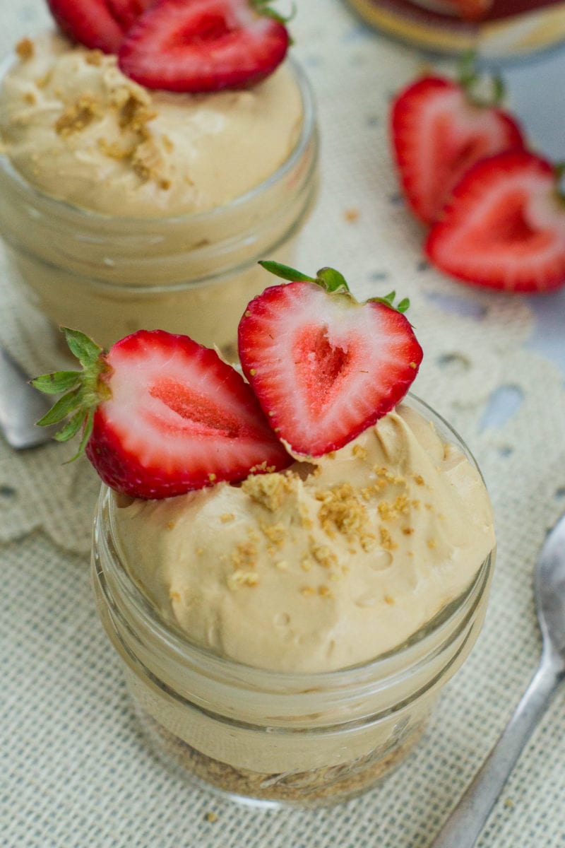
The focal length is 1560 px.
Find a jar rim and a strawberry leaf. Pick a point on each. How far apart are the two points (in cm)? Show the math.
Jar rim: pixel (308, 678), depth ~ 26.3 cm
Strawberry leaf: pixel (75, 389), depth ~ 27.3 cm
Offset across the image ~ 6.4 cm
Depth offset = 27.3 - 26.3 = 1.0 cm
Straight-line distance = sqrt(offset across the image**2 + depth offset**2) = sqrt(6.4**2 + 1.0**2) = 6.5 cm
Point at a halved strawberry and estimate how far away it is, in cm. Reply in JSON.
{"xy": [162, 414], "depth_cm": 27.5}
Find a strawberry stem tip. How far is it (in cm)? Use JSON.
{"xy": [330, 283], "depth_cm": 28.4}
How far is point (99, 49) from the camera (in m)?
0.36
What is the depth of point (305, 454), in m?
0.28
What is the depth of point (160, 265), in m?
0.35
